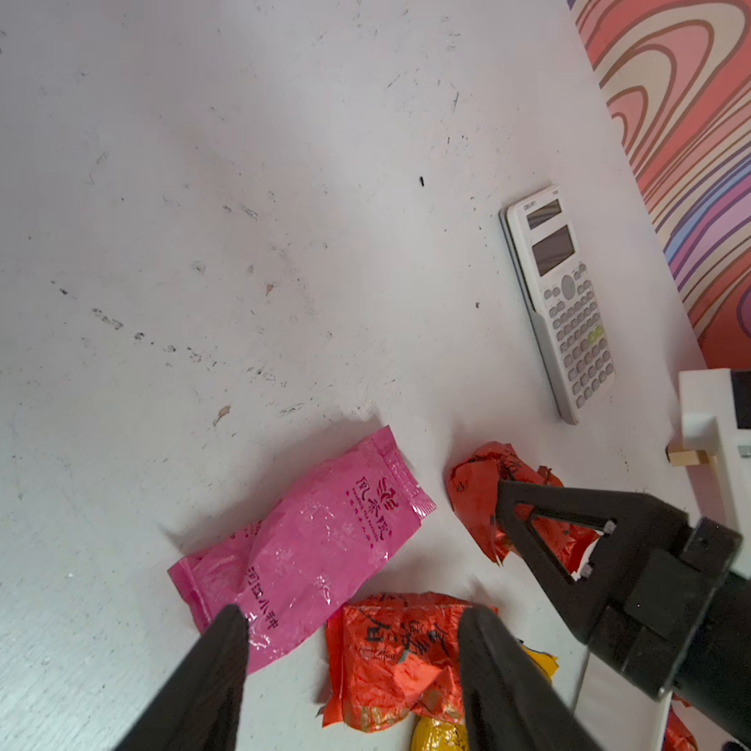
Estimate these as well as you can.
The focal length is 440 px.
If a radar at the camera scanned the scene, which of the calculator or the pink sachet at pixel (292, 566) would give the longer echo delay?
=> the calculator
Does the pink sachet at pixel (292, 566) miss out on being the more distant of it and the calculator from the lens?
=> yes
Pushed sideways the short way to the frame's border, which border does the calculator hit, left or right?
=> right
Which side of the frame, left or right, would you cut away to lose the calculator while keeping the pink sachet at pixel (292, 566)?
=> right
